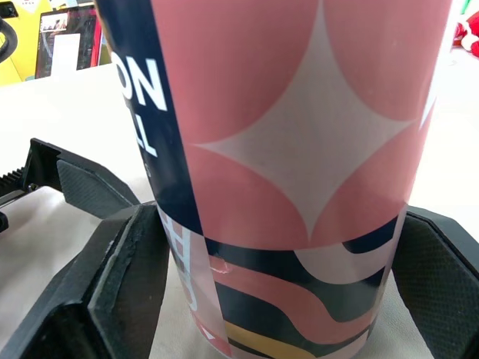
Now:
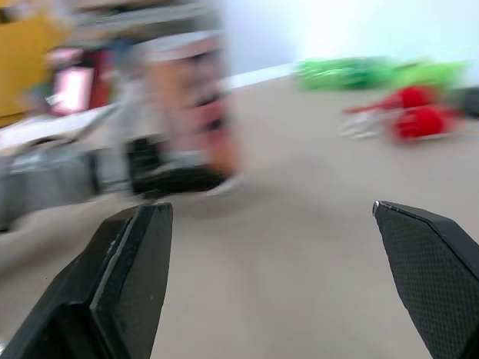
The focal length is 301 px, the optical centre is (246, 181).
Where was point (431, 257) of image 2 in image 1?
on the gripper
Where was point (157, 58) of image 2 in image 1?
out of view
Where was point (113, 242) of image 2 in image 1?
on the gripper
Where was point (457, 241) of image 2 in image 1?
on the gripper
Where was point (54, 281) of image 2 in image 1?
on the gripper
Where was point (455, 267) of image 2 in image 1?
on the gripper
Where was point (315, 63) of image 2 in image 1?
hidden
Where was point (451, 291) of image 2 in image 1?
on the gripper
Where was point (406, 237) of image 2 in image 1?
on the gripper
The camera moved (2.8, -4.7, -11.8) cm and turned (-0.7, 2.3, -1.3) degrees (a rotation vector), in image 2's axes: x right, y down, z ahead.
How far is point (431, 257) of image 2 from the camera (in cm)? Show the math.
In image 1: it moves with the camera, so can't triangulate
Estimated depth: about 7.1 cm
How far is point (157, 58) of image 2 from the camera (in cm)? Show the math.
In image 1: out of view, so can't triangulate
Estimated depth: about 25.8 cm
